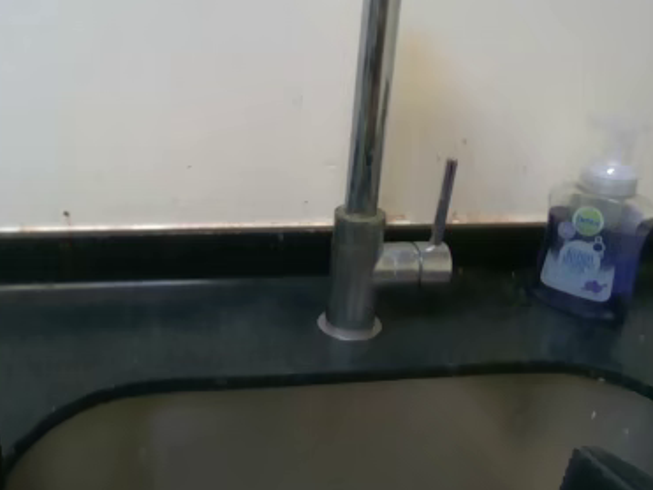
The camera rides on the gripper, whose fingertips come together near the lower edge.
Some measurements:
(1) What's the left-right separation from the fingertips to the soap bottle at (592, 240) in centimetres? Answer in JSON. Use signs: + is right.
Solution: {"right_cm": 24.0}
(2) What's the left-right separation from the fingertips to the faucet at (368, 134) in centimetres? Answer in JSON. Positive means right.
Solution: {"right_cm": 5.2}
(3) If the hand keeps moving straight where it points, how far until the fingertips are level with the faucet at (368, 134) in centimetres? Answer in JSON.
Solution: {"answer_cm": 30.9}
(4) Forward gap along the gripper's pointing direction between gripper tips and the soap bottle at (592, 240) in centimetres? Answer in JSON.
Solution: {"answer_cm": 34.4}
